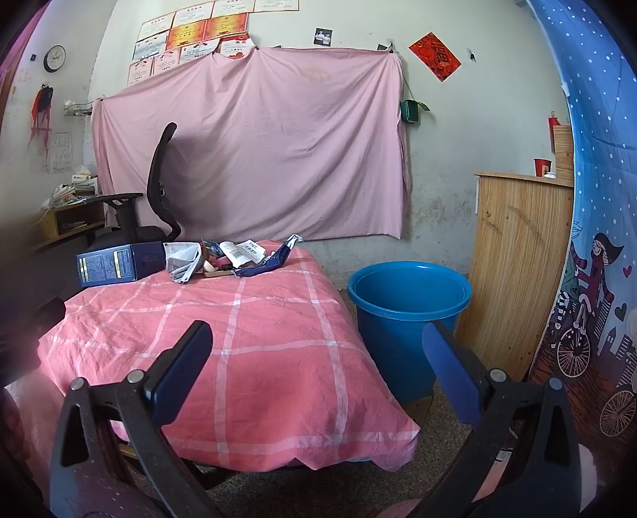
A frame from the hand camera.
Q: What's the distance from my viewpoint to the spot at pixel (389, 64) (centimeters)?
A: 107.8
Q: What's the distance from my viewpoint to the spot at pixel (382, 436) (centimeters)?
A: 17.3
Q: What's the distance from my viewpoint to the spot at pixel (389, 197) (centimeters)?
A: 132.2
